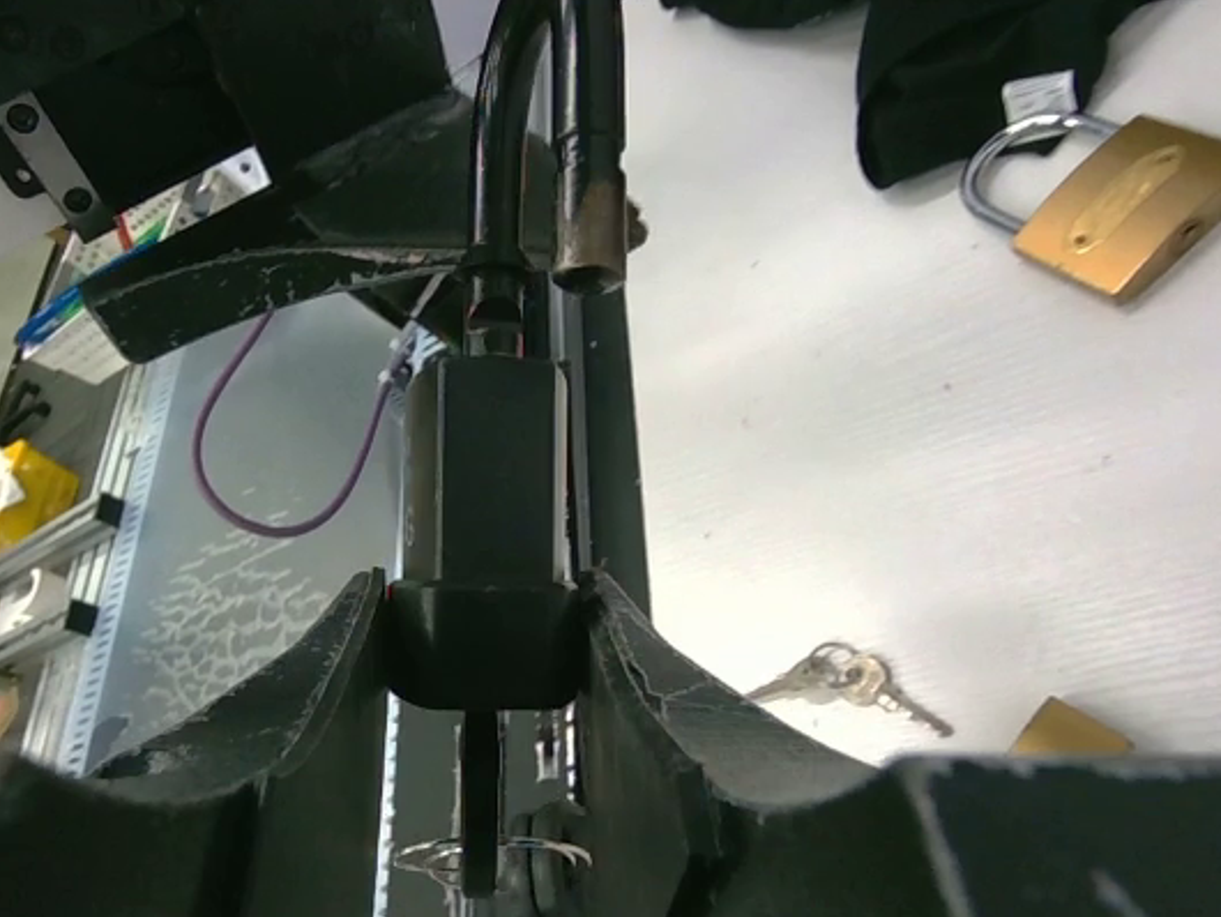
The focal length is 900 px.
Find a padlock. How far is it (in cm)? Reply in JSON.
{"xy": [1155, 185], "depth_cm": 33.1}
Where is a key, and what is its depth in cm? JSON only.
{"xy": [869, 685], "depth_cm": 33.9}
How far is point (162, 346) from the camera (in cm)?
20.2
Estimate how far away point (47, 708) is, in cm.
77.8
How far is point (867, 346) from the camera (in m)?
0.40
